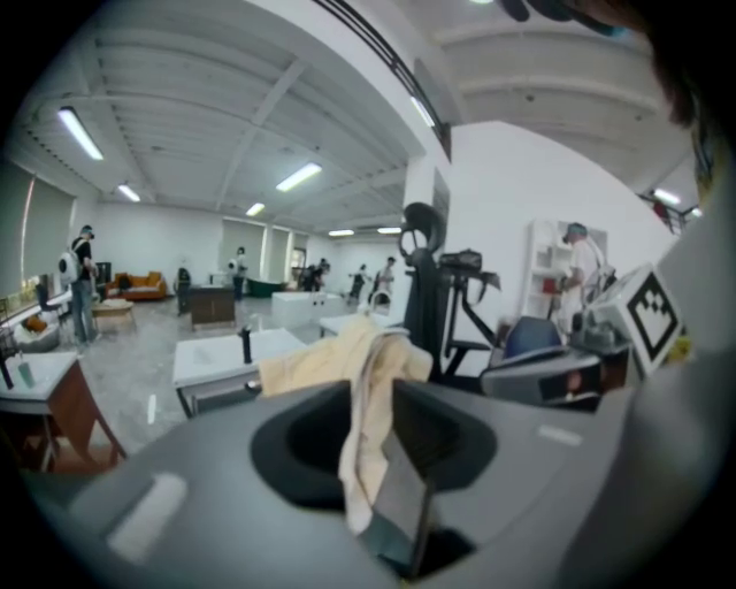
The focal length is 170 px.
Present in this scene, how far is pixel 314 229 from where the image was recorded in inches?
199.90

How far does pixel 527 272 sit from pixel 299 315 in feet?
12.440

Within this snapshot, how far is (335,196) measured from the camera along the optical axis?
10.449ft

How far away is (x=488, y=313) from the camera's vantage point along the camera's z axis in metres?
0.994

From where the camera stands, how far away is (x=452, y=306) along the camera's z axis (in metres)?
1.070

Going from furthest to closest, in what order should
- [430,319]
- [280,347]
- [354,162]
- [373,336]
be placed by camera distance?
[354,162] > [280,347] > [430,319] > [373,336]

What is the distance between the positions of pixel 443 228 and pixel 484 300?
82.9cm

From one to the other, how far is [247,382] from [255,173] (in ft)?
11.541

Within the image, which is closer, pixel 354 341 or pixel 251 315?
pixel 354 341

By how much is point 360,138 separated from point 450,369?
2.525 meters

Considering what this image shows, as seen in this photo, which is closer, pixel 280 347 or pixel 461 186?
pixel 280 347

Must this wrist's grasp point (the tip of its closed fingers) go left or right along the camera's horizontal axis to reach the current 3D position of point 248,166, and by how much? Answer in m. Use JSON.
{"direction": "left", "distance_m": 2.056}

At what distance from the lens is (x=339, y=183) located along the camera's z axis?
2948mm

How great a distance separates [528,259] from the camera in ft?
5.502

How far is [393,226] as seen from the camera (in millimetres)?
4593

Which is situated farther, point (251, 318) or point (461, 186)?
point (251, 318)

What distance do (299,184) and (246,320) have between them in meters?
2.967

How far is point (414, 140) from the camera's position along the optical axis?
1342 mm

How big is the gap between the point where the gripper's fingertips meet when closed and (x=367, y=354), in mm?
109

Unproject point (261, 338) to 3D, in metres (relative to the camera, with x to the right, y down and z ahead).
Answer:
(-0.660, 0.271, 0.950)

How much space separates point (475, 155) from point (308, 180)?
289.7 centimetres

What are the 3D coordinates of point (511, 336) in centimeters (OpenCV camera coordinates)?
(103.9, 30.5, 103.9)

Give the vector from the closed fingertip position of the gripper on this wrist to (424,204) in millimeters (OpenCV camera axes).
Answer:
(143, -299, 315)

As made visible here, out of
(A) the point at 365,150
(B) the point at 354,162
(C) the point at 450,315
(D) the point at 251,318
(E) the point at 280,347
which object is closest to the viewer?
(E) the point at 280,347

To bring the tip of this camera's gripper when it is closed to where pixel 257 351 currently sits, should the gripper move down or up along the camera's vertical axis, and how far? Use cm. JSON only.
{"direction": "down", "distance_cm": 24.9}

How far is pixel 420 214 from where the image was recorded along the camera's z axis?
1.544ft

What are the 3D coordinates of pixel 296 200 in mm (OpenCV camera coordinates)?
(-1837, -2380, 3872)
